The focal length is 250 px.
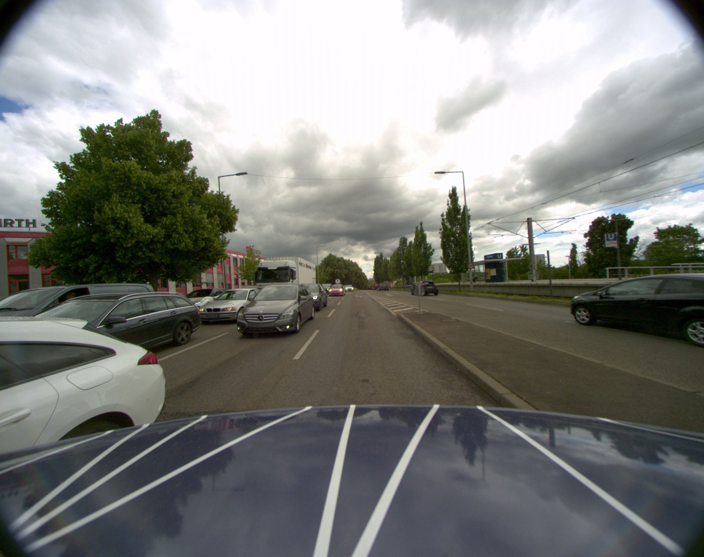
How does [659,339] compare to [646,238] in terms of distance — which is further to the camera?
[646,238]

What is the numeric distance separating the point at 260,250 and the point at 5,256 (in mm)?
33249

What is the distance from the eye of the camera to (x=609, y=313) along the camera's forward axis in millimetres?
6737

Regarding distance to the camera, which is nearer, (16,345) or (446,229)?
(16,345)

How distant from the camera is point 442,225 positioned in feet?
84.6

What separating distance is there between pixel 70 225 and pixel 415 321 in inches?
751

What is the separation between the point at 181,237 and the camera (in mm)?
13325

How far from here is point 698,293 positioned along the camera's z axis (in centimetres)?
515

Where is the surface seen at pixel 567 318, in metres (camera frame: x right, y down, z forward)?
(7.86, 1.38, 9.08)

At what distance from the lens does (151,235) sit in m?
11.1

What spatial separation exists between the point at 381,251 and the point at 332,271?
1608 centimetres

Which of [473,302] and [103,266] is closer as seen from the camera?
[103,266]

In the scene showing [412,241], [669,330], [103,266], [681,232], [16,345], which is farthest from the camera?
[681,232]

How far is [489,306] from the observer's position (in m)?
13.3

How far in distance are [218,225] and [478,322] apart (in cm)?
1644

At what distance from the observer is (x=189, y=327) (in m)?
6.98

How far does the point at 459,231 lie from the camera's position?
80.1ft

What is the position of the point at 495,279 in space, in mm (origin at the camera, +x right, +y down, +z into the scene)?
(17574, -244, 30510)

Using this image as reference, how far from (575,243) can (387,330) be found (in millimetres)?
42225

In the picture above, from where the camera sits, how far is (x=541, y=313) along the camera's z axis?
10433mm

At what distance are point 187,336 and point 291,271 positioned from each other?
10652 millimetres

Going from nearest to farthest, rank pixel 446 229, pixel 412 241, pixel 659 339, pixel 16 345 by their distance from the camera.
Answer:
pixel 16 345 < pixel 659 339 < pixel 446 229 < pixel 412 241

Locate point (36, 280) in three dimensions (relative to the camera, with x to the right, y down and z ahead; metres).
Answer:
(-30.73, -0.07, 23.95)
